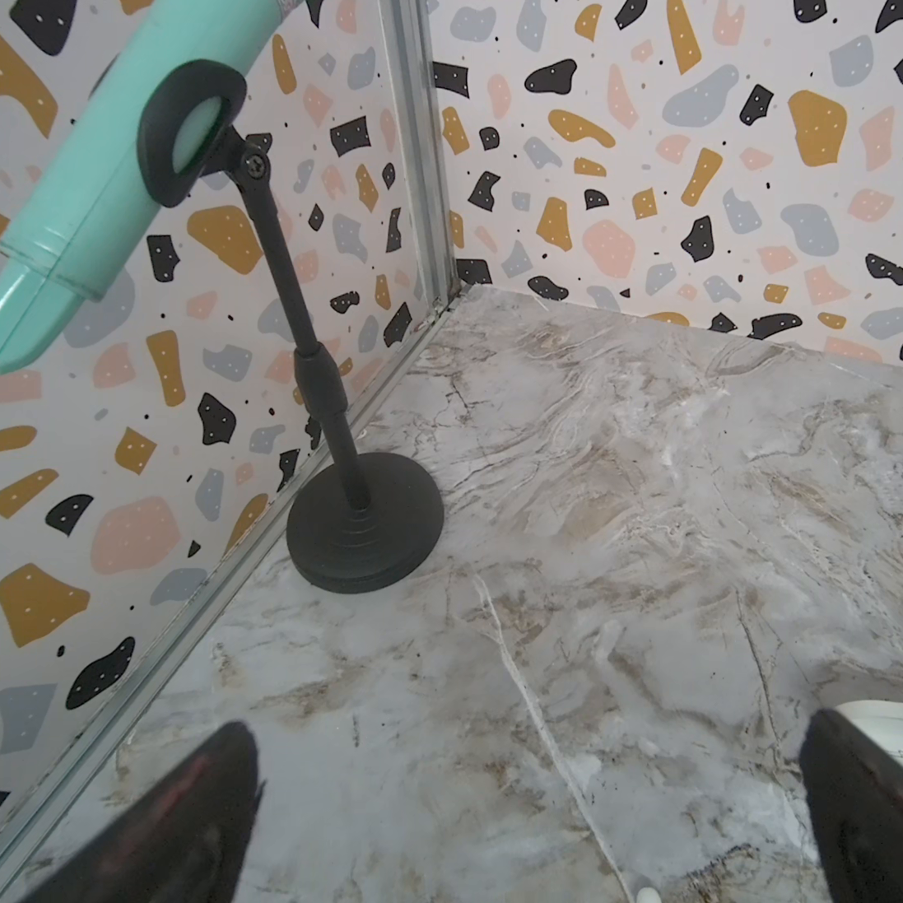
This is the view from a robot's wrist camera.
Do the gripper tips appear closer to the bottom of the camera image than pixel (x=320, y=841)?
No.
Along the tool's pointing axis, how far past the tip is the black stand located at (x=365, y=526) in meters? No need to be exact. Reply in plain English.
Moving straight along its axis, the tool tip reaches the level of the black stand located at (x=365, y=526) after 0.26 metres.
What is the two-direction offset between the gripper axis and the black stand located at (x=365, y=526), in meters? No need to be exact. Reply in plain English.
To center the black stand located at (x=365, y=526) on the tool axis, the gripper moves 0.12 metres to the left and 0.15 metres down.
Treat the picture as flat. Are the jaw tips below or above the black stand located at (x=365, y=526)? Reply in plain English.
In the picture, the jaw tips are below the black stand located at (x=365, y=526).
